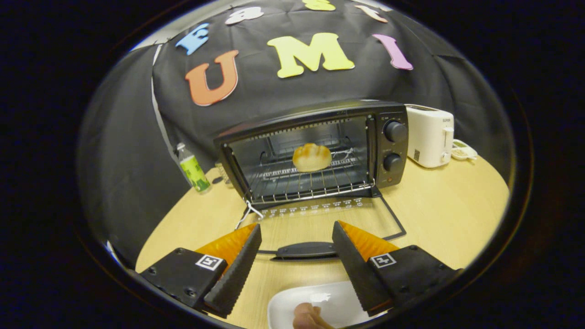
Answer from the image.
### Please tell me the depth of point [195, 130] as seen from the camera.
Around 59cm.

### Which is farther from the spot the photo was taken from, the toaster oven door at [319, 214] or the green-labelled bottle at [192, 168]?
The more distant is the green-labelled bottle.

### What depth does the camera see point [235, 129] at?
The depth is 24cm.

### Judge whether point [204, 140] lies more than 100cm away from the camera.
no

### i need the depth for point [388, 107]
Around 17cm.

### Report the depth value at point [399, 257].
Point [399, 257] sits about 6cm away.

